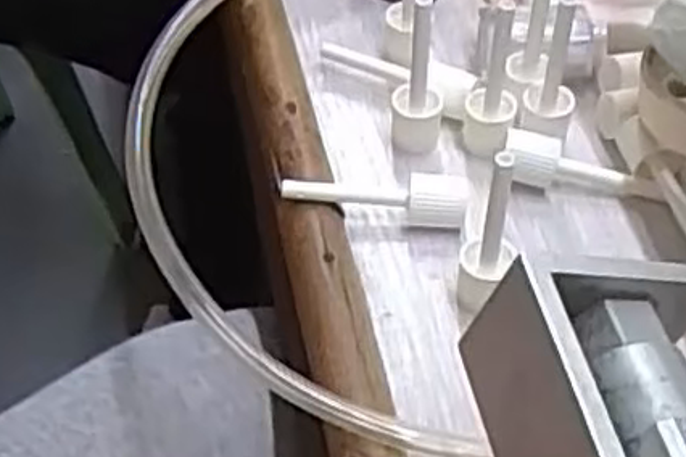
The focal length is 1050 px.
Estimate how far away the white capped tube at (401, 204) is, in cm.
37.3
